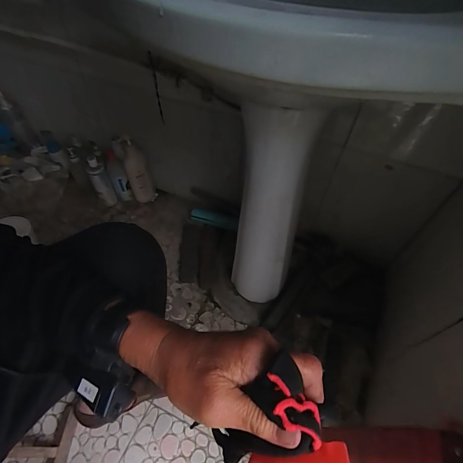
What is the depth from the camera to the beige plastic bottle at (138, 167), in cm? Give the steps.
Edge pixels: (126, 138), (148, 202)
Actual span parallel to the image plane ≈ 23.5 cm
Span in the image = √((148 - 126)² + (202 - 138)²) = 68 px
Focal length ≈ 290 px
Distance = focal length · actual span / span in the image = 290 · 23.5 / 68 = 100.2 cm
